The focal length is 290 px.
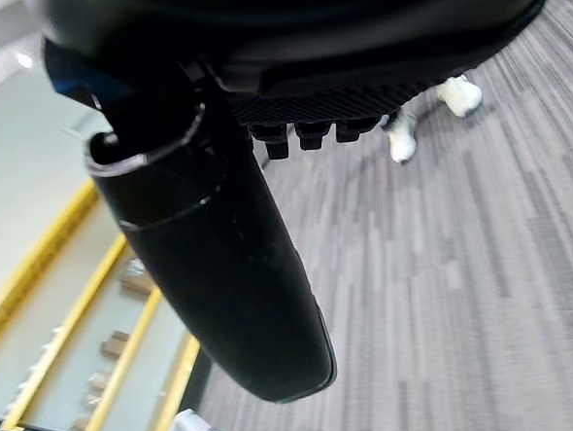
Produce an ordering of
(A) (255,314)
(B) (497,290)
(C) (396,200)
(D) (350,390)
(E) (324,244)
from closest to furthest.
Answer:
(A) (255,314), (B) (497,290), (D) (350,390), (C) (396,200), (E) (324,244)

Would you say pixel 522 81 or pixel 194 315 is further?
pixel 522 81

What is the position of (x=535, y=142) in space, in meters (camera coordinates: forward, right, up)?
(0.733, 0.614, 0.179)

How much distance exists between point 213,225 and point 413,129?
1.326 metres

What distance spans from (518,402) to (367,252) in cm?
62.1

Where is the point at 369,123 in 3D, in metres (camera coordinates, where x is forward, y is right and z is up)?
(0.099, 0.028, 0.031)

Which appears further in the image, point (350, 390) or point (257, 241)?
point (350, 390)

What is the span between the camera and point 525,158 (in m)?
0.734

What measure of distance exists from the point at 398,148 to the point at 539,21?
0.541 metres

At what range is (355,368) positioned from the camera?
0.850 m

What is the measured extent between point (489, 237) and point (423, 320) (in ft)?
0.841

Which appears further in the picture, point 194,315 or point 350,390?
point 350,390

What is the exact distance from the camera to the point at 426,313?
74.6cm

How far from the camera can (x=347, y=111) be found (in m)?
0.079

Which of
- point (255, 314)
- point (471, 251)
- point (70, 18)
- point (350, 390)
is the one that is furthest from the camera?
point (350, 390)

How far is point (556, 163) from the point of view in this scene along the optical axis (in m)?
0.660

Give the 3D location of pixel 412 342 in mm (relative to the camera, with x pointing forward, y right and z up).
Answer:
(738, 321, -325)

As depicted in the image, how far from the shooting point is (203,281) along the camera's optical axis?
0.214 feet

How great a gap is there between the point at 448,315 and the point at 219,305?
2.542 ft

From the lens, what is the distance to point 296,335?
0.247 feet

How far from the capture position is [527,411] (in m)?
0.478

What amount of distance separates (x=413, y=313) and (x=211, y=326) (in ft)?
2.721

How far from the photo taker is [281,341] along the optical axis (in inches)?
2.89
